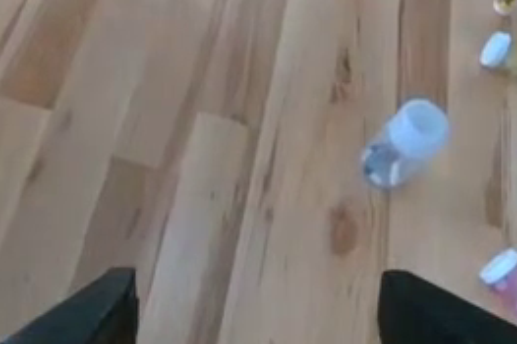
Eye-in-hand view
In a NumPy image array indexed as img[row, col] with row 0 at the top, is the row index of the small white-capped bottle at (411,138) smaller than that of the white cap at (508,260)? yes
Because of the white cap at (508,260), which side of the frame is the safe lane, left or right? left
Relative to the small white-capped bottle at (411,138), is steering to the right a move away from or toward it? toward
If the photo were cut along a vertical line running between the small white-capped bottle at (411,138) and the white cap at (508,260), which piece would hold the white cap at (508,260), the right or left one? right
